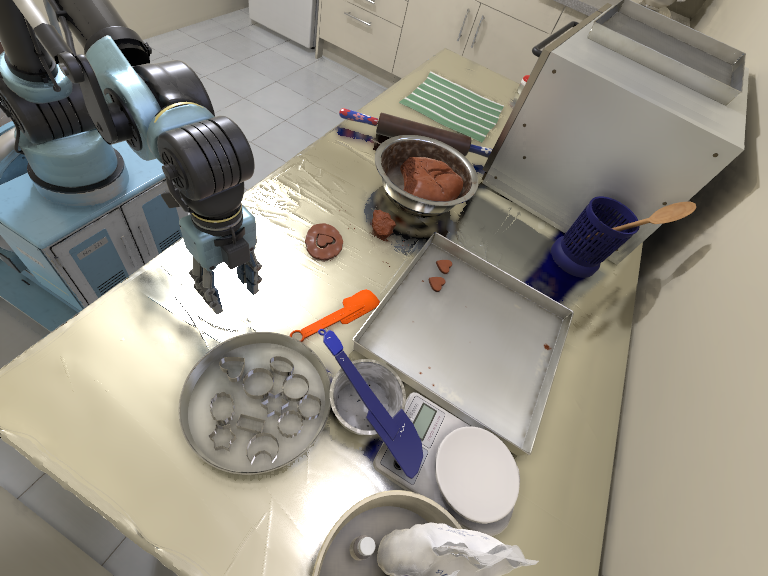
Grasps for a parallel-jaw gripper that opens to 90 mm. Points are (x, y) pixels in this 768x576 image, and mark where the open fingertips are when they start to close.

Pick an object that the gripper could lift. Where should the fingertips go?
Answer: [[367, 220], [396, 234]]

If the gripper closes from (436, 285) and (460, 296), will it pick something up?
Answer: No

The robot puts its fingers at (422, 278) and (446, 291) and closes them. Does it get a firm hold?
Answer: Yes

